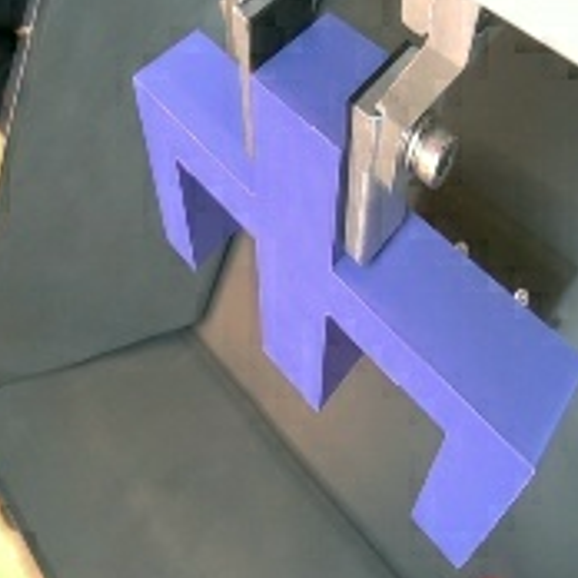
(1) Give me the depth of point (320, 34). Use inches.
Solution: 6
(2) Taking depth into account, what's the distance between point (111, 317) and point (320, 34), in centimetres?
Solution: 43
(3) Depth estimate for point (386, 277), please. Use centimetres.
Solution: 14
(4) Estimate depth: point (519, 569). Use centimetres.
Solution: 38
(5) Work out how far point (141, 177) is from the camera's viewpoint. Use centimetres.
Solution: 48
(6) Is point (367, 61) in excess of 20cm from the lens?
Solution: no
